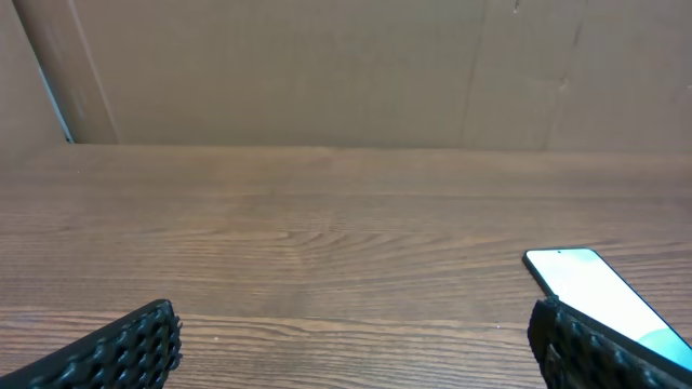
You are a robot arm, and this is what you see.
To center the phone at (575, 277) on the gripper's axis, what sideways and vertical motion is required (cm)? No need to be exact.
Right: 22 cm, then down: 14 cm
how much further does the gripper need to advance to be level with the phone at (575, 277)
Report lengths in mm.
192 mm
